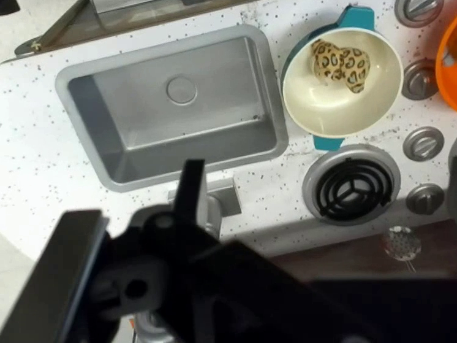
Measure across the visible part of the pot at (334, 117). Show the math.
Actual size ≈ 12.1 cm
Edges: (286, 110), (395, 50)
Apparent size = √((395 − 286)² + (110 − 50)²) = 124 px
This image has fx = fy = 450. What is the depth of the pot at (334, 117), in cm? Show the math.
Depth = focal length × actual size / apparent size = 450 × 12.1 / 124 = 43.9 cm
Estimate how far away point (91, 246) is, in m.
0.098
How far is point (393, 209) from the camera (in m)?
0.634
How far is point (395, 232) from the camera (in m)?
0.652
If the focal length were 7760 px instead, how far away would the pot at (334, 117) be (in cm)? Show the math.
Depth = focal length × actual size / apparent size = 7760 × 12.1 / 124 = 757.2 cm
